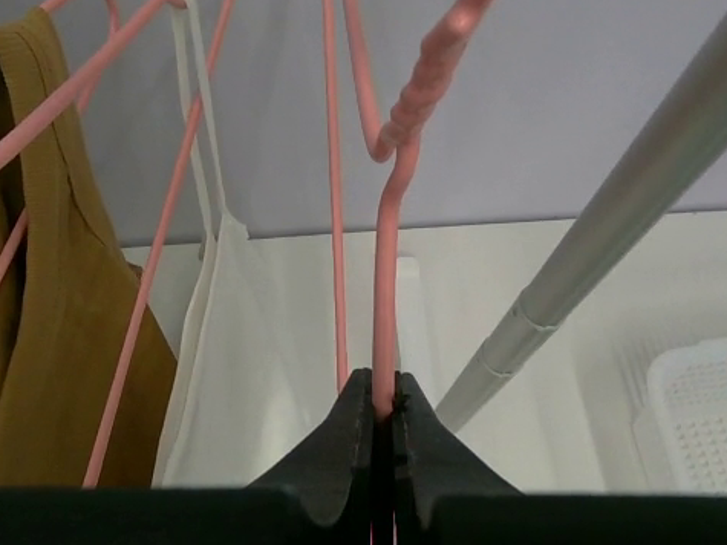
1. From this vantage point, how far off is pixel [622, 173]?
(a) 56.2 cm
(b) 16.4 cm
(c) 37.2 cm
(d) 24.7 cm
b
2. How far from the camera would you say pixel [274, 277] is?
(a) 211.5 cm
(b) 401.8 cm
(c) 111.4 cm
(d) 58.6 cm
d
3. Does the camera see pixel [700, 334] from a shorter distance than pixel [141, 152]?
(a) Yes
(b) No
b
